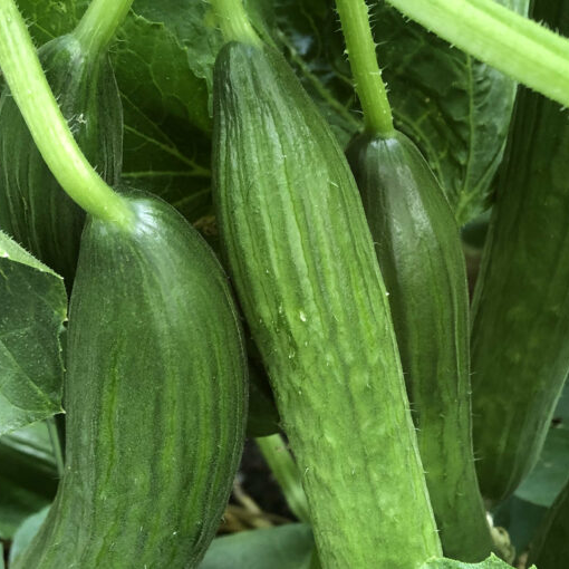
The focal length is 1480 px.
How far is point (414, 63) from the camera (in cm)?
53.3
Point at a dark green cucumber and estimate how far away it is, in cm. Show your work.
Pixel: (427, 326)
Edges: (391, 135), (471, 560)
Apparent span = √((471 − 391)² + (560 − 135)²) = 432 px
True span ≈ 14.0 cm
Distance = focal length × true span / apparent span = 1480 × 14.0 / 432 = 48.0 cm
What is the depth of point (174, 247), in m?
0.422
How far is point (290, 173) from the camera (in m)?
0.428
